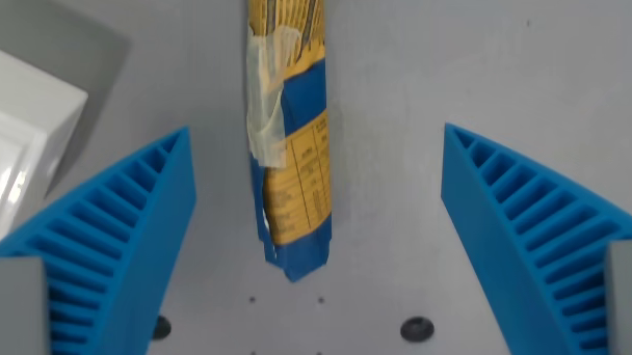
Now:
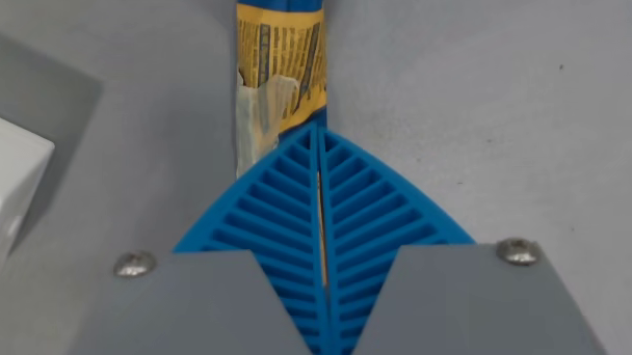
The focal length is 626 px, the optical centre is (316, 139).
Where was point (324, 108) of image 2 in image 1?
[323, 60]
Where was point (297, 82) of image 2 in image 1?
[300, 33]
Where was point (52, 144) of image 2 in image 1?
[86, 94]
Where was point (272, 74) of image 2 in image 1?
[278, 24]
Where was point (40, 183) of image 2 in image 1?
[74, 130]
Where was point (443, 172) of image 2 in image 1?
[429, 120]
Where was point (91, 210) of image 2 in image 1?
[119, 155]
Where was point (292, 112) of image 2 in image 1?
[295, 61]
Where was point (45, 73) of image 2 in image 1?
[80, 30]
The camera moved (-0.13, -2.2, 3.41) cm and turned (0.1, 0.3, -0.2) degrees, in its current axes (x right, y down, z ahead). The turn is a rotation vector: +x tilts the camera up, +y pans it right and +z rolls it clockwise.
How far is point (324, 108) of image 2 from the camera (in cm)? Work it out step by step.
Match in image 1: (323, 60)
Lens distortion: small
With the camera's turn undone = (323, 60) rotated by (-0.1, -0.3, 0.2) degrees = (320, 61)
Parallax in y = 61 - 108 = -47 px
Pixels from centre = 61 - 139 = -78 px
Depth = (focal length × move down - pixels from centre × move ahead) / parallax = (626 × (-2.2) - (-78) × 3.41) / (-47) = (-1377.2 - (-265.98)) / (-47) = -1111.22 / (-47) = 23.6 cm
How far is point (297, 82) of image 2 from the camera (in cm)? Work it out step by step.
Match in image 1: (300, 33)
Lens distortion: small
With the camera's turn undone = (300, 33) rotated by (-0.1, -0.3, 0.2) degrees = (297, 34)
Parallax in y = 34 - 82 = -48 px
Pixels from centre = 34 - 139 = -105 px
Depth = (focal length × move down - pixels from centre × move ahead) / parallax = (626 × (-2.2) - (-105) × 3.41) / (-48) = (-1377.2 - (-358.05)) / (-48) = -1019.15 / (-48) = 21.2 cm
